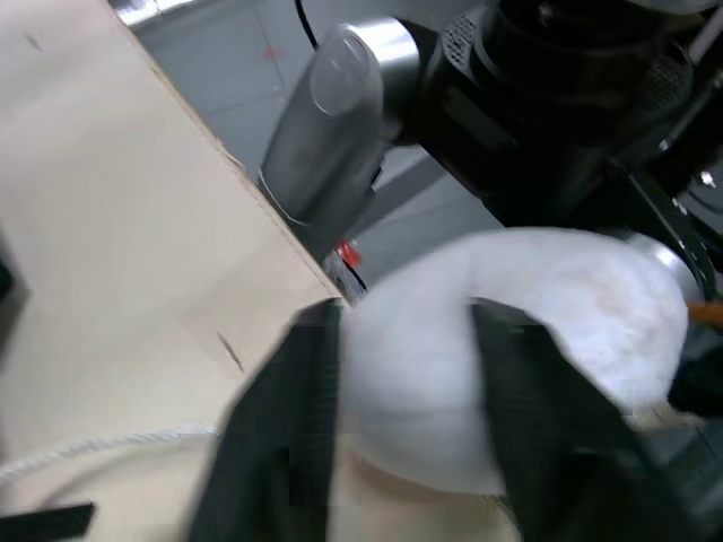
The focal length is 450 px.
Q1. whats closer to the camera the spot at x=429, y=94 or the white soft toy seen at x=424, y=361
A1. The white soft toy seen at x=424, y=361

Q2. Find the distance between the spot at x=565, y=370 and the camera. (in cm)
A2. About 7.4 centimeters

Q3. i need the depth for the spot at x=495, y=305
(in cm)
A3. About 9.5 centimeters

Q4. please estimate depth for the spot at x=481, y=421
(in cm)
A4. About 8.4 centimeters

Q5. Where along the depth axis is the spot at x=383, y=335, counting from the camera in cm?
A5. About 9.3 centimeters

